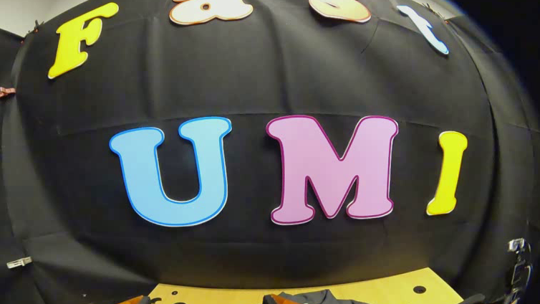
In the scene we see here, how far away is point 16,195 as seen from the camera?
397 mm

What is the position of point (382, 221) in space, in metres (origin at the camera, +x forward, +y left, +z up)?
(0.582, -0.339, -0.198)

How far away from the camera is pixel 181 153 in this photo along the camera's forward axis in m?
0.535

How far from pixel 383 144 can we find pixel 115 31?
2.709 feet

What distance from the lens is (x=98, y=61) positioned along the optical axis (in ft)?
1.621

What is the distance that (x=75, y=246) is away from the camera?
0.511 metres

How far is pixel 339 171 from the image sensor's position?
55.5cm

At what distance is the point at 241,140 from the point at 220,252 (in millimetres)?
367

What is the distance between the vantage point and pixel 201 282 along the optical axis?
640mm

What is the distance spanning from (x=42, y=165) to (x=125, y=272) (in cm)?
54.6

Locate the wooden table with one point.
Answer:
(392, 288)

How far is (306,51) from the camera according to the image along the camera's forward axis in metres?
0.544

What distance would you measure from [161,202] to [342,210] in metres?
0.484

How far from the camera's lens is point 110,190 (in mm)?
523

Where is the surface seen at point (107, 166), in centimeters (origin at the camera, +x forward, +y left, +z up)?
(51.5, 44.0, -2.9)
